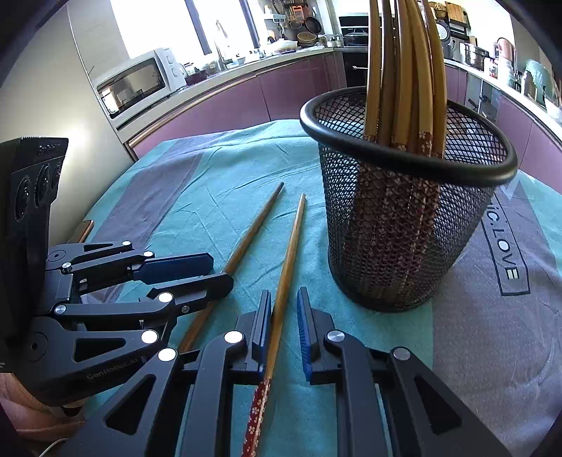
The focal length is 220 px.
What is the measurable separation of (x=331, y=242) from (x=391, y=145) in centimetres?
6.3

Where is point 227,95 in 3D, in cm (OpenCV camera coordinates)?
(-22.2, -60.7, 71.1)

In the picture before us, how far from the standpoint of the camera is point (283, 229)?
0.530 ft

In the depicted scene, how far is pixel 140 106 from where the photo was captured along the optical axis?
56.8 cm

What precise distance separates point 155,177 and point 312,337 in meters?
0.314

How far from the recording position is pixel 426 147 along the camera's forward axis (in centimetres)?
7.2

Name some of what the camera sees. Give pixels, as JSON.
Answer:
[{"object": "black mesh cup", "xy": [404, 246]}, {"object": "microwave", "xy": [137, 83]}]

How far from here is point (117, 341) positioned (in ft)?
0.207

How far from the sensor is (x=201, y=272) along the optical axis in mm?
147

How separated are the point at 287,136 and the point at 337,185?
7.32 inches

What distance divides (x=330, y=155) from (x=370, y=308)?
8.3 cm

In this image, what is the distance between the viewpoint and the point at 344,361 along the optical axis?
64 millimetres

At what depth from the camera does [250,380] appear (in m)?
0.065

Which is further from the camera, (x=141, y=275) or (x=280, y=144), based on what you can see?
(x=280, y=144)

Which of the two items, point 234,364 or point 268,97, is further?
point 268,97

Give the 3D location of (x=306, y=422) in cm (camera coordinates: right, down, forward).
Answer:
(1.2, 9.0, 8.0)

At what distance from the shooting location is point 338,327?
0.109 metres

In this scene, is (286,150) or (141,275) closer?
(141,275)
